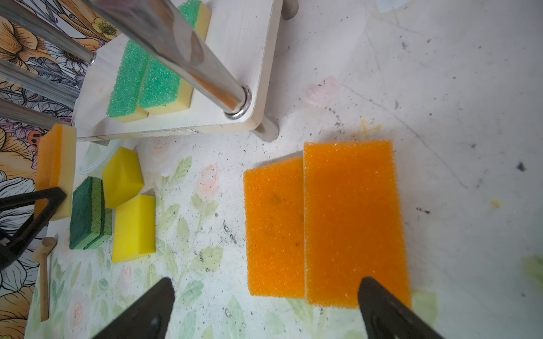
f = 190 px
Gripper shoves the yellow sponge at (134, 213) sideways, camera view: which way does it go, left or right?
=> left
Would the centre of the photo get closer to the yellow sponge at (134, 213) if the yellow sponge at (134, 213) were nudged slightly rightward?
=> yes
